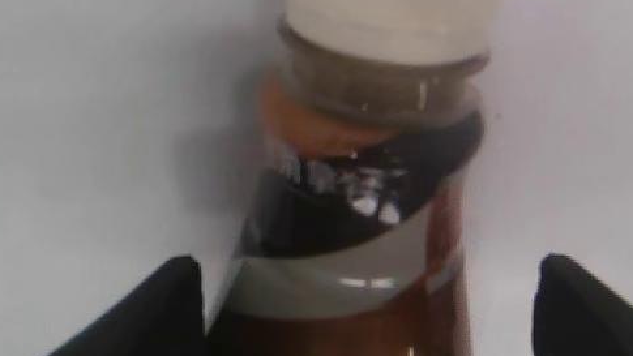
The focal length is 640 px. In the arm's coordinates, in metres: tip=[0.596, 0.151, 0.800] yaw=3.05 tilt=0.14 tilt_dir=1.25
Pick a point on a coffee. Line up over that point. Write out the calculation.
Coffee: pixel (358, 232)
Where the gripper would land: (371, 302)
Offset right in the image ≈ -0.002 m
Offset up in the image ≈ 0.025 m
Image right, in the arm's axes = (cos(yaw), sin(yaw)) = (cos(3.05), sin(3.05)) = (-0.996, 0.091)
Image up, in the arm's axes = (-sin(yaw), cos(yaw)) = (-0.091, -0.996)
Move = offset right × image right + offset up × image up = -0.002 × (-0.996, 0.091) + 0.025 × (-0.091, -0.996) = (0.000, -0.025) m
Target = tip + move = (0.596, 0.151) + (0.000, -0.025) = (0.596, 0.126) m
Length of the move = √(0.000² + (-0.025)²) = 0.025 m
Lined up before the move (within 0.02 m)? 0.025 ≥ 0.02, so no
